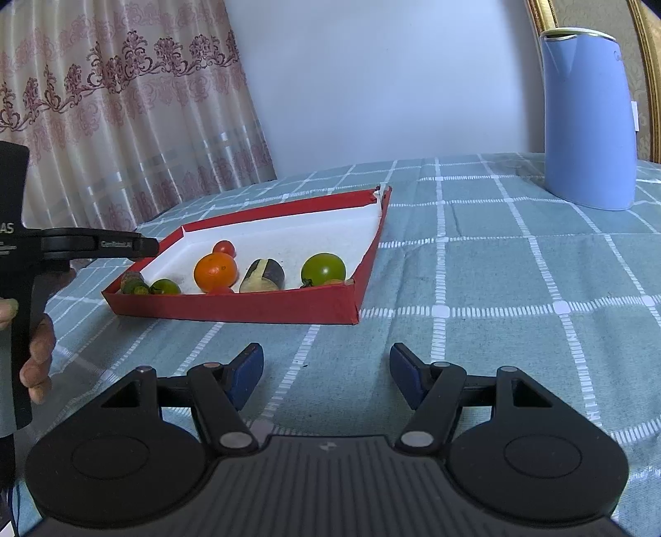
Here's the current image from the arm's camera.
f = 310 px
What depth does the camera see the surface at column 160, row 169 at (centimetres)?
approx. 100.8 centimetres
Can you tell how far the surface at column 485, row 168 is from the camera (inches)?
approx. 18.0 inches
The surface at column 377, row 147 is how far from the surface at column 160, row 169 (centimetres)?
approx. 83.2 centimetres
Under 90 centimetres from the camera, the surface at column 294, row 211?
yes
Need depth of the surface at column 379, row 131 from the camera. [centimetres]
approx. 105.2 centimetres
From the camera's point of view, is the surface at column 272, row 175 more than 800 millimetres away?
yes
